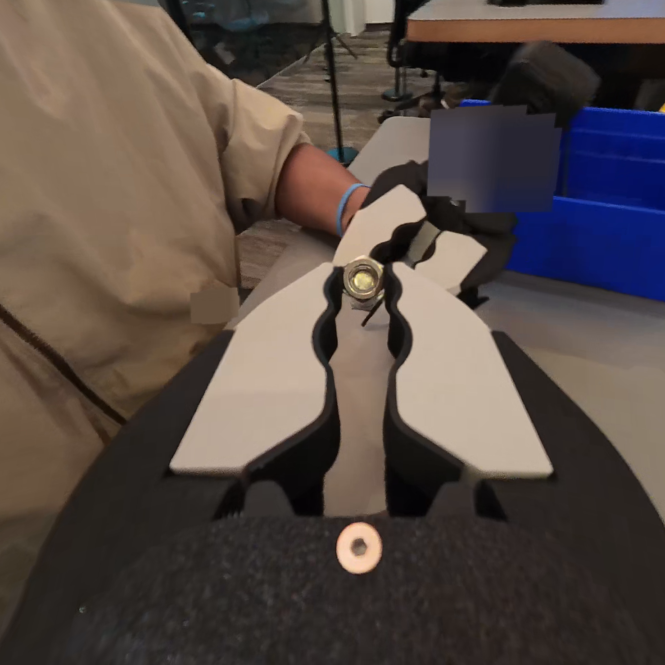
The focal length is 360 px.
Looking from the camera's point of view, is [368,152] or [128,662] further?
[368,152]

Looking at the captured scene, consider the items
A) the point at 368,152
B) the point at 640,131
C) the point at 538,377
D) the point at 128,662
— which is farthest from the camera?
the point at 368,152

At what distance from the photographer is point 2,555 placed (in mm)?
298

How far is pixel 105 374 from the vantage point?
360 millimetres

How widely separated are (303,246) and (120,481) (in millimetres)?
406

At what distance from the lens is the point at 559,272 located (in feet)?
1.13

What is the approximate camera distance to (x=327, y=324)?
0.10 metres

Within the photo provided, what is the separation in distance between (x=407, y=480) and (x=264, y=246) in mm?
1682

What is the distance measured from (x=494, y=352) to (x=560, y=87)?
6.49 inches

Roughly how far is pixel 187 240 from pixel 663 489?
0.46 meters

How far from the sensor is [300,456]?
72 millimetres

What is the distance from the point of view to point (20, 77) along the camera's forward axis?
26.1 cm

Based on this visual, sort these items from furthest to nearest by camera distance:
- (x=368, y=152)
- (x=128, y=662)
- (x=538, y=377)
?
(x=368, y=152) → (x=538, y=377) → (x=128, y=662)

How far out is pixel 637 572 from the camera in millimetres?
50

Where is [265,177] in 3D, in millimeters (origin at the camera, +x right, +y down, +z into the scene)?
(-78, -189, 428)

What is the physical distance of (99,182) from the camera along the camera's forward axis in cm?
31.5

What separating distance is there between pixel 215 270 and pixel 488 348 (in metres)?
0.40

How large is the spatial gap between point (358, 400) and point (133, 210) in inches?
10.58

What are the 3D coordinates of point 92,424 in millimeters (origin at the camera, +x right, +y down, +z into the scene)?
(-212, 79, 355)

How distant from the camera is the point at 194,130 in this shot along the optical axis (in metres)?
0.37

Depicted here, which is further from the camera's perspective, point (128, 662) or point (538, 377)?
point (538, 377)

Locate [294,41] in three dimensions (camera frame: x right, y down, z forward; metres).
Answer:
(-0.400, -3.153, 3.664)
